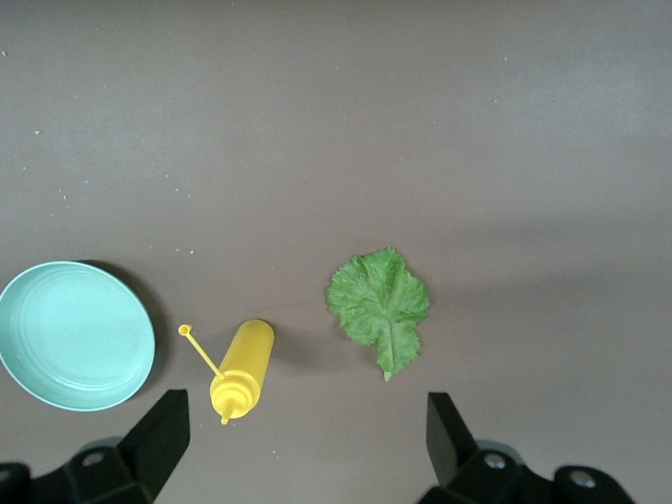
The distance between the lens and pixel (91, 411) is 518 mm.
The distance between the camera and pixel (483, 318) comes out to 514 mm.
The distance separating pixel (506, 307) and pixel (311, 335) is roughly 250 mm.
Of pixel (154, 40) and pixel (190, 460), the camera is farther from pixel (190, 460).
Measured from the camera, pixel (506, 307) is 511 mm away.
Looking through the camera, pixel (444, 413) is about 130 mm away.
Pixel (311, 335) appears at a camera distance of 522 mm.
The actual distance between pixel (483, 318) and pixel (190, 460) is close to 444 mm.
